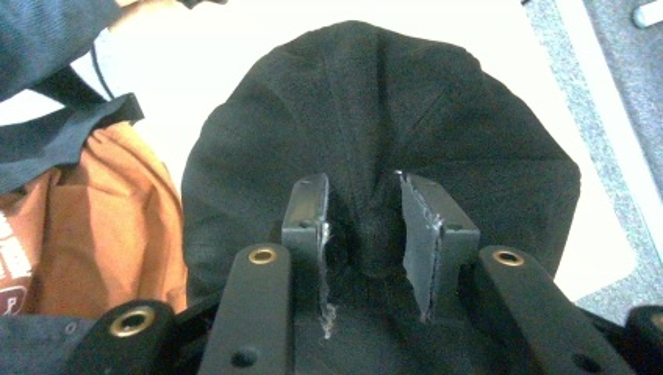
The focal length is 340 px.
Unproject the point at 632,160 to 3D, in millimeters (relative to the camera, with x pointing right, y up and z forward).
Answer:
(1096, 98, 1226)

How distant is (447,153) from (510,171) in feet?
0.082

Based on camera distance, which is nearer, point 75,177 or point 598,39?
point 75,177

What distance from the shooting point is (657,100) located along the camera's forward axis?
1231 millimetres

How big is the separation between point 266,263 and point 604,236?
654mm

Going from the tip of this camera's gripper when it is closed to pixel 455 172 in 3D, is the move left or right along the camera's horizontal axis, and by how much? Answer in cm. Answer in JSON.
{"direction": "right", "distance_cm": 3.8}

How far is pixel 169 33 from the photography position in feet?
1.694

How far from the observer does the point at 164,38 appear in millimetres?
516

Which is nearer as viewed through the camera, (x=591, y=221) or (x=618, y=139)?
(x=591, y=221)

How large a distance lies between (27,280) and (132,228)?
0.431 ft

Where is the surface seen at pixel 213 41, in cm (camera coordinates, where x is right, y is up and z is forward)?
(-18.0, 22.4, 51.9)

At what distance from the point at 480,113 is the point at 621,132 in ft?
4.872

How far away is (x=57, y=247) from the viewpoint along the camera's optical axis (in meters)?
0.452

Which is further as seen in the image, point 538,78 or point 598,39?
point 598,39

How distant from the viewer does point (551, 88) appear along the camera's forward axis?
0.537m

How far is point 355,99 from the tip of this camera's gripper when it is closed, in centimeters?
4.1

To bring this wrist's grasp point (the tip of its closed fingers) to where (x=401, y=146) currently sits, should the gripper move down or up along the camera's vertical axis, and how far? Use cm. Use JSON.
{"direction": "up", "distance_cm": 2.2}

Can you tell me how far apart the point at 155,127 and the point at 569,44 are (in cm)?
140.1

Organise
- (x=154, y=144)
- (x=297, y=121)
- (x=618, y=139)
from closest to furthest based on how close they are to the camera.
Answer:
(x=297, y=121), (x=154, y=144), (x=618, y=139)

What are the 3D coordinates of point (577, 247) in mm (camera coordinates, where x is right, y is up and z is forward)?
(393, -97, 537)

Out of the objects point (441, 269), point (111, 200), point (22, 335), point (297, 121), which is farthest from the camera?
point (111, 200)

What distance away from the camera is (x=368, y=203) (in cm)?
11.2

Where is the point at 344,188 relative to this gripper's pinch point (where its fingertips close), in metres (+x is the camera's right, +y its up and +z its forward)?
(-0.004, 0.006, 0.004)

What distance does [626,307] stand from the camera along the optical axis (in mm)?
1226

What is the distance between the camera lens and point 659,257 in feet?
4.034

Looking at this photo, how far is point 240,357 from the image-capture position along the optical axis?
49mm

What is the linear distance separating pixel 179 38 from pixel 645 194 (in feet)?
5.143
